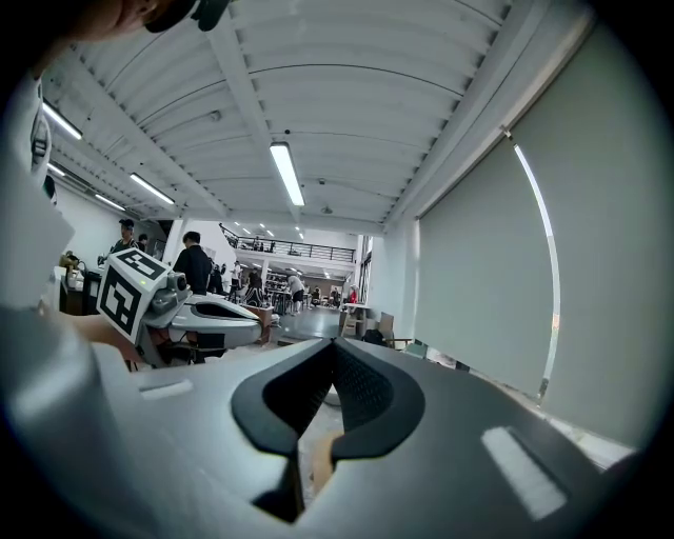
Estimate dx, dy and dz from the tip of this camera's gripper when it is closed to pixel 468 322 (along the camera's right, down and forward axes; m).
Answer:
(1.207, 0.483, 1.030)

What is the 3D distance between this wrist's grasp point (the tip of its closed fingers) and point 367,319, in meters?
3.609

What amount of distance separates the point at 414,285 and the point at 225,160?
11.478ft

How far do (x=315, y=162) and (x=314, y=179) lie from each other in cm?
38.2

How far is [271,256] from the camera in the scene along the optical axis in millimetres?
5293

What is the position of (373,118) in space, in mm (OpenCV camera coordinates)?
(381, -1465, 1238)

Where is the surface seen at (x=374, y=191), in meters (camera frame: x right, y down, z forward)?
(0.647, -1.209, 2.460)

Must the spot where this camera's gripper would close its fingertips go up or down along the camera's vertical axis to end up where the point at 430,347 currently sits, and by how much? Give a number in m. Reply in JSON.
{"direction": "down", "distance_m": 1.052}

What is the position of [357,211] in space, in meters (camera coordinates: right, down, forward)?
(0.461, -1.103, 3.207)

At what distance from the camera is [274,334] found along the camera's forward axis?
10.773 ft

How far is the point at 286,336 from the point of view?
10.598 feet

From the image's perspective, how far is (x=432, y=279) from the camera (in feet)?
6.123

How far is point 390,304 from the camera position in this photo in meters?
2.759

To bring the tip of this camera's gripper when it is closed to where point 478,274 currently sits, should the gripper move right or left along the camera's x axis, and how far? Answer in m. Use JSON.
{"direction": "right", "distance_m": 1.259}

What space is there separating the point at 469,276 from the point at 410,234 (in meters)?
1.337

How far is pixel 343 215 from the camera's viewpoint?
3.469m

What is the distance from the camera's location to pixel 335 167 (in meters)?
2.032

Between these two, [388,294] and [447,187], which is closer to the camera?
[447,187]

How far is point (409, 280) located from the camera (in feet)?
7.498

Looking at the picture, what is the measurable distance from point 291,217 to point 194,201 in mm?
2679

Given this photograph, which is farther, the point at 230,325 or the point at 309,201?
the point at 309,201

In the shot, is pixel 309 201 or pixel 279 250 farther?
pixel 279 250

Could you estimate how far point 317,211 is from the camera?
3396mm

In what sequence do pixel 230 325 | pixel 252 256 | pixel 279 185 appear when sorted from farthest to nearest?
pixel 252 256 → pixel 279 185 → pixel 230 325

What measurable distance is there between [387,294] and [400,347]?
1130mm

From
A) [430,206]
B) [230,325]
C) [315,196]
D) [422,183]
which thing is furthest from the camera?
[315,196]

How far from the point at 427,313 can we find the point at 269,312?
292.4 cm
